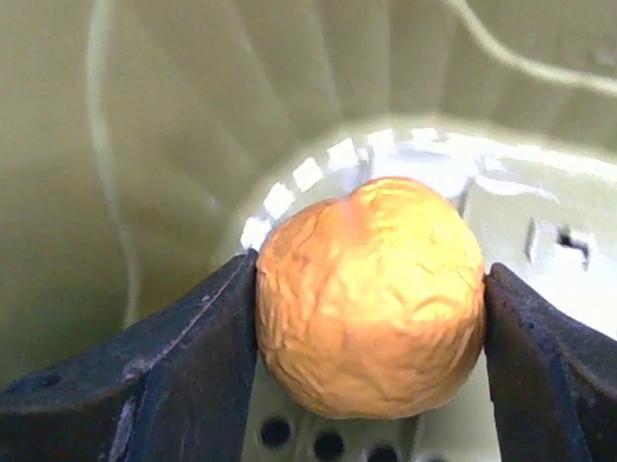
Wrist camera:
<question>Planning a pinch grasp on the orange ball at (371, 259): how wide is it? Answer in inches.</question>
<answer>1.8 in</answer>
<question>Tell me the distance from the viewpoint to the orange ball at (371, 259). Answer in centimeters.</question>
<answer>11.8 cm</answer>
